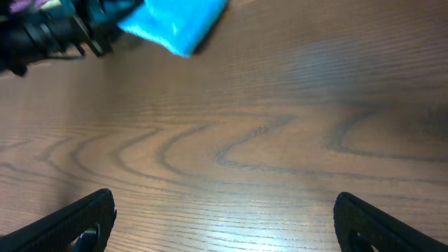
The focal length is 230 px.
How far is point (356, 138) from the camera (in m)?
0.238
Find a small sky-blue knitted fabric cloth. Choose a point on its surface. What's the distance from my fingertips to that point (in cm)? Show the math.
Where the fingertips would meet: at (221, 208), depth ≈ 9.5 cm
Small sky-blue knitted fabric cloth: at (171, 22), depth ≈ 32.4 cm
Forward = object depth - fingertip depth = 32.4 - 9.5 = 22.9 cm
Right of the fingertips ≈ -7.2 cm
Down from the fingertips ≈ -18.3 cm
Straight-line distance = √(forward² + right² + down²) = √(22.9² + (-7.2)² + (-18.3)²) = 30.2 cm
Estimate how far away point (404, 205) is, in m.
0.210
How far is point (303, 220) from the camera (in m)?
0.244
